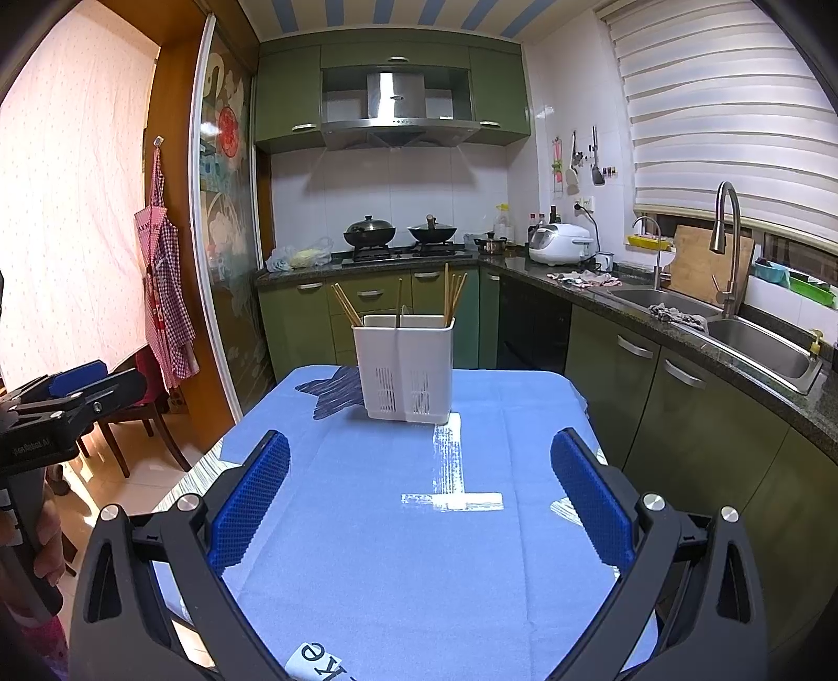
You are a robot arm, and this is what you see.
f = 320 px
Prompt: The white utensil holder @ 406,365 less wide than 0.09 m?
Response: no

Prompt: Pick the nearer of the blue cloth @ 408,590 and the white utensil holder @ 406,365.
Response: blue cloth

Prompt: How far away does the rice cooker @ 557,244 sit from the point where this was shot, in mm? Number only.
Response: 1402

